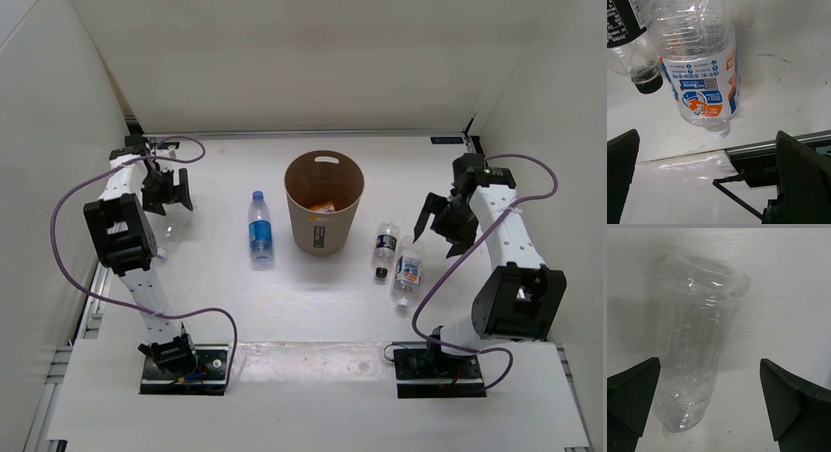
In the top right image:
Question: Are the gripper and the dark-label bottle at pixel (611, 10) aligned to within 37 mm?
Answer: no

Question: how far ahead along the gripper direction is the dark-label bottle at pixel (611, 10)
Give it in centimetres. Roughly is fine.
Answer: 9

